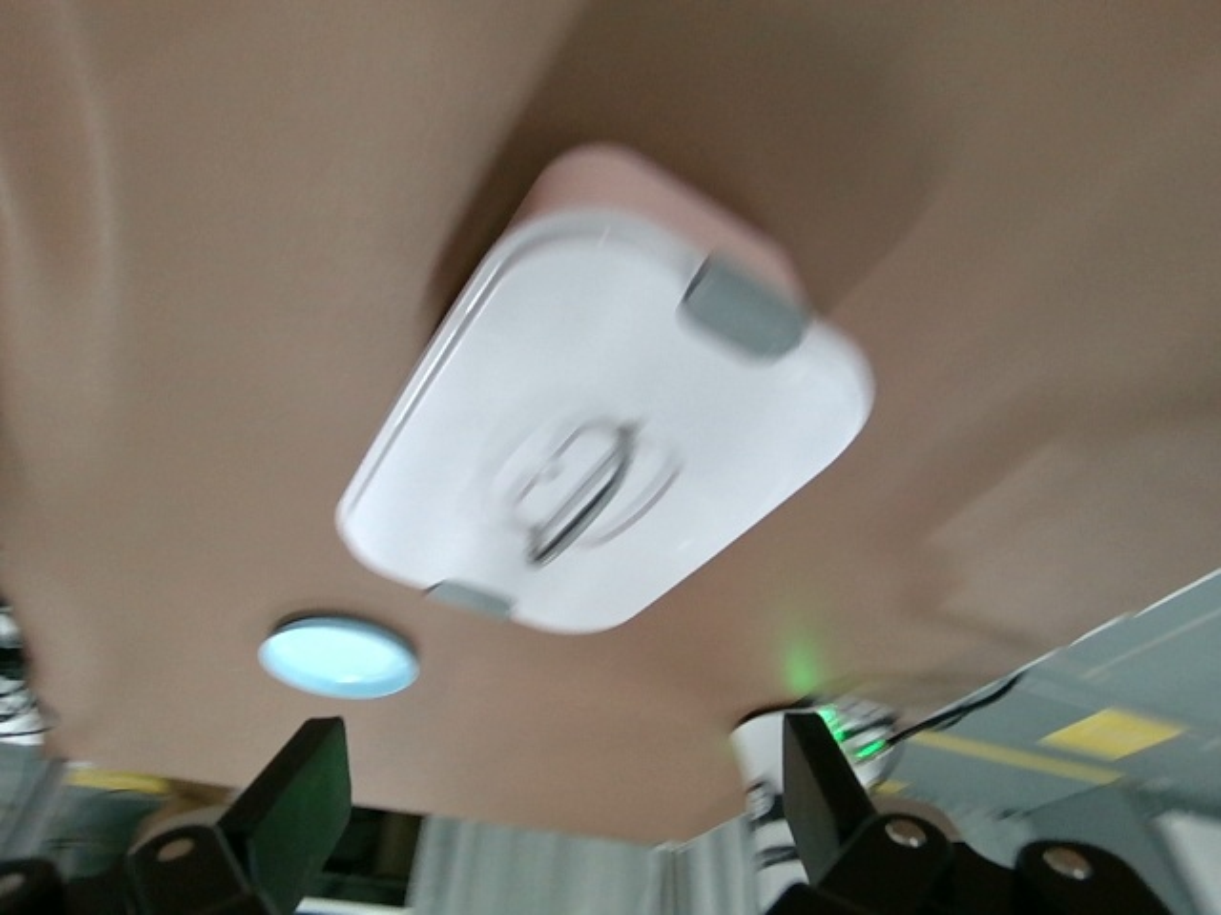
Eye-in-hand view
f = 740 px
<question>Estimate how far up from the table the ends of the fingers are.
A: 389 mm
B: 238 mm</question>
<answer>A</answer>
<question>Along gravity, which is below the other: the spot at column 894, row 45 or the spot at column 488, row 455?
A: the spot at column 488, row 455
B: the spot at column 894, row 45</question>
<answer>B</answer>
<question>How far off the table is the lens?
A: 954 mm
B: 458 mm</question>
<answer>B</answer>
